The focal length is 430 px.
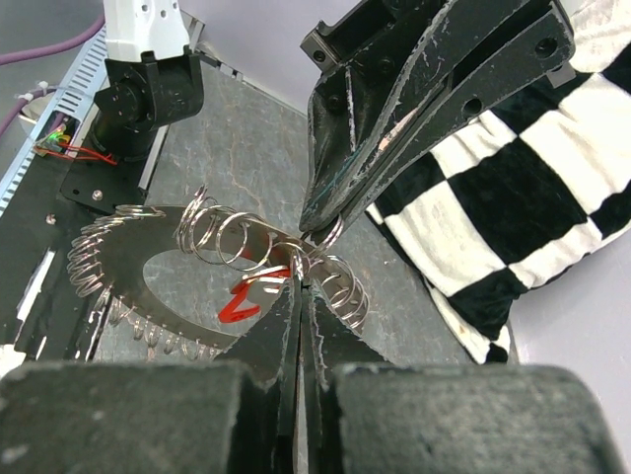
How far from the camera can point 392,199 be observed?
2.311ft

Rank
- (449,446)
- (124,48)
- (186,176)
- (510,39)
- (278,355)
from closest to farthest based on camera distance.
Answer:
1. (449,446)
2. (278,355)
3. (510,39)
4. (124,48)
5. (186,176)

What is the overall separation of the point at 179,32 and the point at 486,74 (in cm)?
32.9

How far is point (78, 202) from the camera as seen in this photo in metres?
0.43

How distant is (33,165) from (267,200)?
28.3cm

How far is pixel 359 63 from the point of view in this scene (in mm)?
189

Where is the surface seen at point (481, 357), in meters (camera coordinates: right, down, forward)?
(0.275, 0.200, 0.709)

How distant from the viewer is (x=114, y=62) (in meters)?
0.38

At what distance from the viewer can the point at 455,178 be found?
0.66 m

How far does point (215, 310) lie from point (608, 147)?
565 mm

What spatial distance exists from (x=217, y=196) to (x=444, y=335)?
0.42 m

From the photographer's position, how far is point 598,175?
1.968 ft

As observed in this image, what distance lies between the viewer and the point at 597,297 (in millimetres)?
748

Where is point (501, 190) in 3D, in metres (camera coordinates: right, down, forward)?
(0.270, -0.068, 0.625)

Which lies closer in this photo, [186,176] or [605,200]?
[186,176]

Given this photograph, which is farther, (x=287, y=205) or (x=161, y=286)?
(x=287, y=205)

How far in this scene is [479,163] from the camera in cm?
63.8
